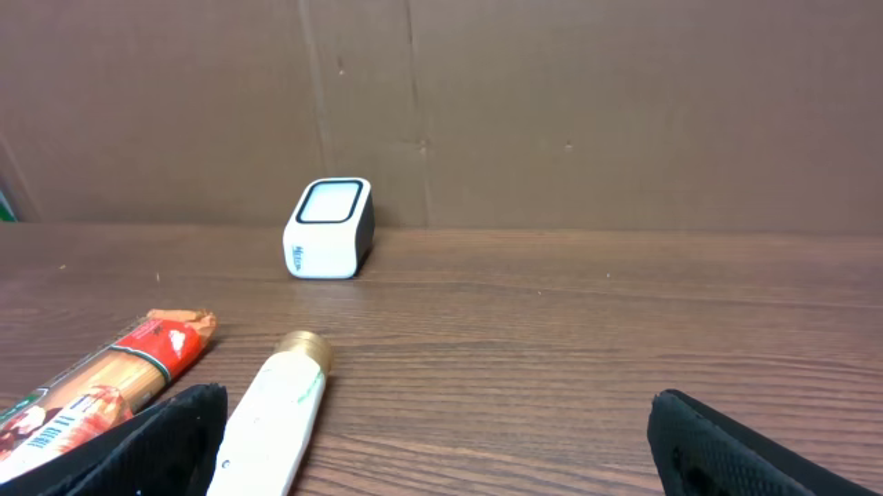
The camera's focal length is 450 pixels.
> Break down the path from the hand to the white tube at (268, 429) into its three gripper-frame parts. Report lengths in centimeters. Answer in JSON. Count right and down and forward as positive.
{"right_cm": -11.1, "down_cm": 15.8, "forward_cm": 14.2}
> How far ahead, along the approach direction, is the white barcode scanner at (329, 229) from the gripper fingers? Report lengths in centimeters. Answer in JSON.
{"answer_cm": 41.1}
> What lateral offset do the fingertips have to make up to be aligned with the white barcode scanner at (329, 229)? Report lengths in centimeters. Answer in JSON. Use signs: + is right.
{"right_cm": -13.0}
